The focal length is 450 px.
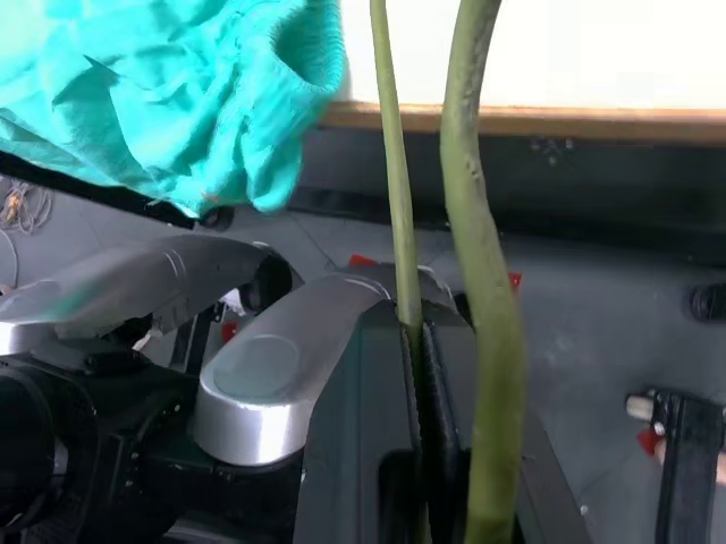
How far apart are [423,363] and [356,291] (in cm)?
26.5

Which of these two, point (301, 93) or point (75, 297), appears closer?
point (301, 93)

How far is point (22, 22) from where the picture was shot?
192 millimetres

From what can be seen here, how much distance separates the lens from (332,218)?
96.6cm

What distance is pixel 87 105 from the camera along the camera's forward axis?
0.19m

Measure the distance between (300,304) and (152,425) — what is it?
0.12m

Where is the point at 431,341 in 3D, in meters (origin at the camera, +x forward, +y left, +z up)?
(0.076, -0.012, -0.012)

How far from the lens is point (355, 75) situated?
0.18 m

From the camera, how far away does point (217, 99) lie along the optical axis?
0.17m

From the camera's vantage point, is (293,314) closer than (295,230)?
Yes

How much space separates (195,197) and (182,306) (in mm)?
270

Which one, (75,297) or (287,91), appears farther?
(75,297)

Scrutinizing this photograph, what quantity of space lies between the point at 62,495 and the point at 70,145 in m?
0.17

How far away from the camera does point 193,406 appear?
0.26 metres

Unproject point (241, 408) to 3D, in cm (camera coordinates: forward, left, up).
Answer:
(23.5, 6.2, -7.2)

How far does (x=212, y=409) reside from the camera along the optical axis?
24.1 cm

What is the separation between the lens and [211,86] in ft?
0.57

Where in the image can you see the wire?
(470, 227)
